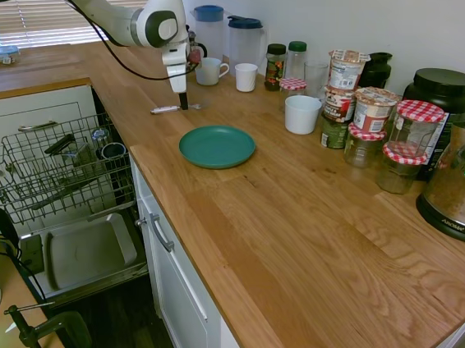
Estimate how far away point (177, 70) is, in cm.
85.0
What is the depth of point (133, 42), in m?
0.795
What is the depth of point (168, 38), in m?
0.790
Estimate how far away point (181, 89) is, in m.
0.874
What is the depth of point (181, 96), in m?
0.978
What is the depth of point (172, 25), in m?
0.790
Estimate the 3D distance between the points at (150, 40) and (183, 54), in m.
0.106
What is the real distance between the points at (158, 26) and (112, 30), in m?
0.130
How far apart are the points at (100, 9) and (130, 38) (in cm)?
8.9
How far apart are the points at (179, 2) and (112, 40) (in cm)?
20.0
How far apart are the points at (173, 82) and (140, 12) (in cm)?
18.9
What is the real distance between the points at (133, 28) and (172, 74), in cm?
14.9
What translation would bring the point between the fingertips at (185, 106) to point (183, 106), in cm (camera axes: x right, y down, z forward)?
-0.4, 0.2, -1.1
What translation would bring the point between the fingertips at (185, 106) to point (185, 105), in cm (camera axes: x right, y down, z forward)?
0.1, -0.1, -1.3
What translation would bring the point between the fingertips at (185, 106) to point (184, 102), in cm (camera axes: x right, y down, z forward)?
0.0, -1.0, -2.2
